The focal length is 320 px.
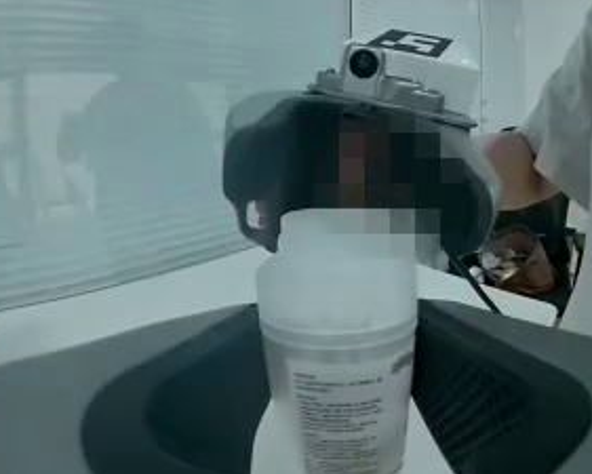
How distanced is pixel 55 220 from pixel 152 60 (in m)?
0.34

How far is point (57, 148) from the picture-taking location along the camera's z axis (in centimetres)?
48.1

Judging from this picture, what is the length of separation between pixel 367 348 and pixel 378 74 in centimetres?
15.6

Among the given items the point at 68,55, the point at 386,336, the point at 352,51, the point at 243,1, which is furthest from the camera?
the point at 243,1

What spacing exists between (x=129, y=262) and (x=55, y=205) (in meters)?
0.17

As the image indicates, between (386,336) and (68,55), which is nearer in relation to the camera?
(386,336)

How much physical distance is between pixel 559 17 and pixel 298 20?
2495 mm

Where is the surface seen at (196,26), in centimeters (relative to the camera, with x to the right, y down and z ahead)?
(-21.5, -40.9, 54.1)

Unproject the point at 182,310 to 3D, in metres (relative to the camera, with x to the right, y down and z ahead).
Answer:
(-0.186, 0.125, 0.534)

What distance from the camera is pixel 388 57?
0.17 m

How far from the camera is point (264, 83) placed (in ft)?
2.21

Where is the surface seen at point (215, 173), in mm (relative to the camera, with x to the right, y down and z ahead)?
(-174, -131, 676)

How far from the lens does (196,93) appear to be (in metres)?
0.59

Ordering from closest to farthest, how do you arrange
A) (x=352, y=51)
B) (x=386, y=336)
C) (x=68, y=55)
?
(x=386, y=336)
(x=352, y=51)
(x=68, y=55)

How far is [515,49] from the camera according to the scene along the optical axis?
68.02 inches

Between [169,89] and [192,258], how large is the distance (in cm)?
35.2

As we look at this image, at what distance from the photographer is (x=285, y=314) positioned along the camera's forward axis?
87 millimetres

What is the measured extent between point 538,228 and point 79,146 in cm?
158.4

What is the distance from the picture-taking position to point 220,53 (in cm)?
59.0

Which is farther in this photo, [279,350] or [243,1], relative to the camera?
[243,1]

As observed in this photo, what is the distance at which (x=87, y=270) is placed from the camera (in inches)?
22.60

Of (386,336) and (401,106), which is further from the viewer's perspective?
(401,106)

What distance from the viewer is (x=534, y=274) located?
1.02 meters
